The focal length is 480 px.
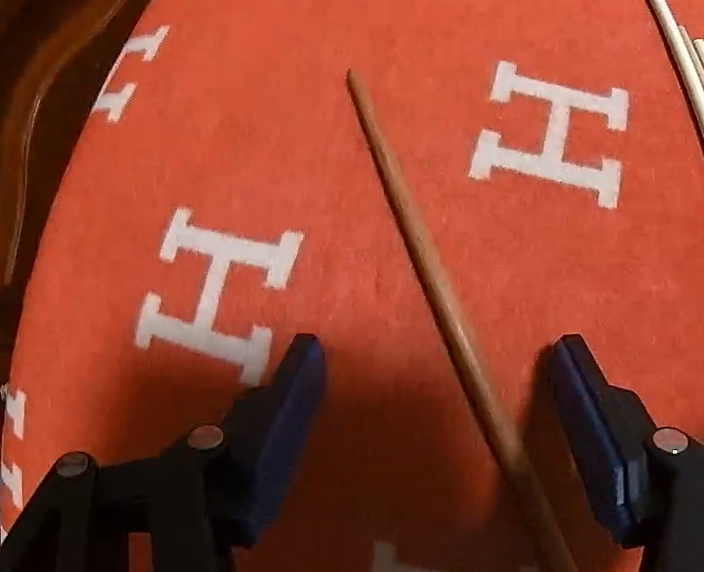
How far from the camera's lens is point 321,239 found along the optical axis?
134mm

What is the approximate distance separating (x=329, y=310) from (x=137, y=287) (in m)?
0.063

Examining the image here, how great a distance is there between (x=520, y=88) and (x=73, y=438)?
7.26 inches

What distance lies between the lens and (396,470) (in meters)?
0.119

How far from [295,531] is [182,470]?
0.058 meters

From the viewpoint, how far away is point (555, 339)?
0.118m

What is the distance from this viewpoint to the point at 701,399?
10.7cm

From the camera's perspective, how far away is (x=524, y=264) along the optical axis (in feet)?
0.405

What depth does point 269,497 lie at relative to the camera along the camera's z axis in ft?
0.256

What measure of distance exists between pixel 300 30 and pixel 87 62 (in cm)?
17.9

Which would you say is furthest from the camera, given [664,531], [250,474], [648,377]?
[648,377]

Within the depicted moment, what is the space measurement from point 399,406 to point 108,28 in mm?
287

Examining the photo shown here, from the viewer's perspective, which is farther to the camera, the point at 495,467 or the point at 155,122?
the point at 155,122

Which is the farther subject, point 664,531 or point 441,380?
point 441,380

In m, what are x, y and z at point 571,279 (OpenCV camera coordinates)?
(0.059, -0.001, 0.120)

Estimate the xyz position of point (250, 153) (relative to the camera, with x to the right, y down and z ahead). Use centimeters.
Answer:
(-3.2, -4.0, 14.4)

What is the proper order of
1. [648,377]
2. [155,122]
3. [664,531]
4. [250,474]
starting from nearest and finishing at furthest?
[664,531]
[250,474]
[648,377]
[155,122]

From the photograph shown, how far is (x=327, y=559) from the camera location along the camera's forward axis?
117 mm

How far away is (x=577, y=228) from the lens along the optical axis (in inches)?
4.83

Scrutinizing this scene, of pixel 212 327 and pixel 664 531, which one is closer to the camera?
pixel 664 531

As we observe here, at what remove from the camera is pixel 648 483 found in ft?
0.210

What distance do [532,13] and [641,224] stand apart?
84 millimetres

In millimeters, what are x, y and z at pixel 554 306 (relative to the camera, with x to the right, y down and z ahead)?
(53, 6, 120)
